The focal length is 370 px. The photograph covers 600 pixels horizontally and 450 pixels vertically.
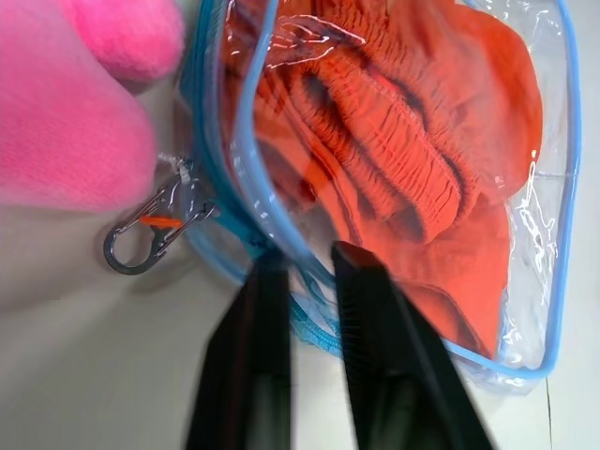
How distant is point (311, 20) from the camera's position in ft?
0.473

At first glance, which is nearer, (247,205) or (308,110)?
(247,205)

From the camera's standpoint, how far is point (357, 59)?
15.1cm

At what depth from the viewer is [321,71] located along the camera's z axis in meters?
0.141

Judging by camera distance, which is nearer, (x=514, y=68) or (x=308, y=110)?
(x=308, y=110)

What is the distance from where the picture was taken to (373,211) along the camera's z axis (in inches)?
5.71

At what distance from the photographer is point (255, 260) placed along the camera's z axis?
3.20 inches

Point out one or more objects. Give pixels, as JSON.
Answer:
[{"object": "small metal clip", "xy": [150, 234]}]

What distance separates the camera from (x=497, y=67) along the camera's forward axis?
187mm

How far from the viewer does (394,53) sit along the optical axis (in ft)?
0.518

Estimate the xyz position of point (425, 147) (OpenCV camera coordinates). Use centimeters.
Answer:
(5.4, -3.2, 15.2)

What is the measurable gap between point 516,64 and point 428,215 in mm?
108

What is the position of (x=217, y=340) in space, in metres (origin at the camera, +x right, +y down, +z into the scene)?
(-0.015, 0.022, 0.069)

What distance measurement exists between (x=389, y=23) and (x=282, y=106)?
68 millimetres

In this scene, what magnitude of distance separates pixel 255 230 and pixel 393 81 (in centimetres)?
10.3

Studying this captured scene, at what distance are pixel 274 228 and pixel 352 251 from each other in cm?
2.0

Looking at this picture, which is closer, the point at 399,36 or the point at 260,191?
the point at 260,191

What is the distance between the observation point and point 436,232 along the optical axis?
6.24 inches
